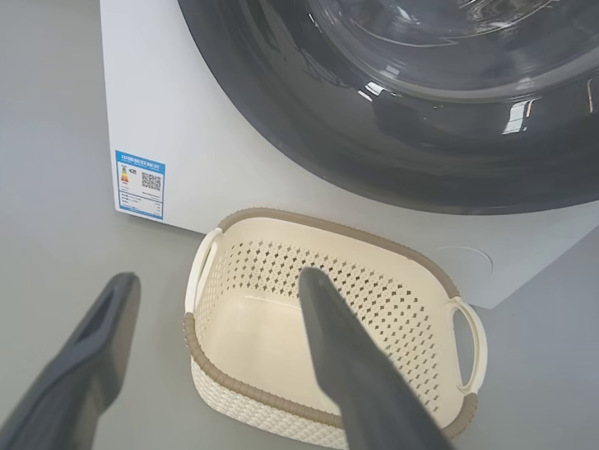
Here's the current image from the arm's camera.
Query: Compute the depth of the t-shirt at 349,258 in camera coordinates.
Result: t-shirt not found
Query: How long would a straight line from the point at 136,2 to the point at 7,291 be?
Result: roughly 36.9 centimeters
Query: What depth would a depth sensor at the camera report for the point at 280,186?
Result: roughly 48.6 centimeters
Query: Locate the washing machine and estimate the distance from the camera (centimetres).
Result: 164,87, 39.4 centimeters
